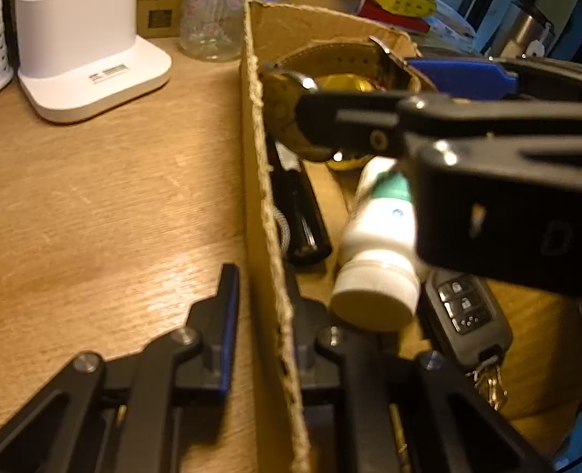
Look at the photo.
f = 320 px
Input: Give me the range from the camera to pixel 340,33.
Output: 0.196 metres
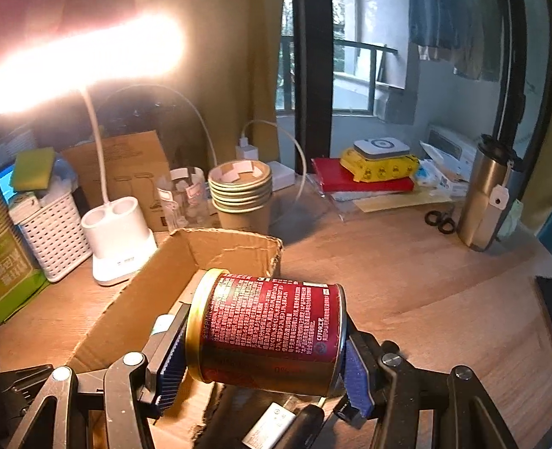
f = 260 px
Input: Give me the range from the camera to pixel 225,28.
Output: 0.326 metres
